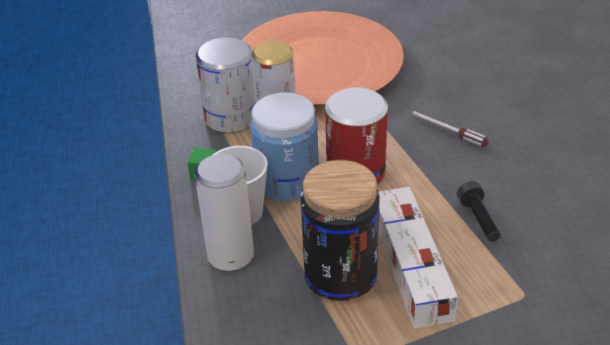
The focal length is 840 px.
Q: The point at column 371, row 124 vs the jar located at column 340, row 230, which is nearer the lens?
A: the jar located at column 340, row 230
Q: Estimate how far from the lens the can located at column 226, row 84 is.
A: roughly 1.079 m
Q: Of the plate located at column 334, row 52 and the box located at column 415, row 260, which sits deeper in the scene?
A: the plate
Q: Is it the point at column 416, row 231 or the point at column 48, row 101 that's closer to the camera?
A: the point at column 416, row 231
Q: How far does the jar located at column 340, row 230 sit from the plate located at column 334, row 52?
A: roughly 0.503 m
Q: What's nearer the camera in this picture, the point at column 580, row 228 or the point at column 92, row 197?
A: the point at column 580, row 228
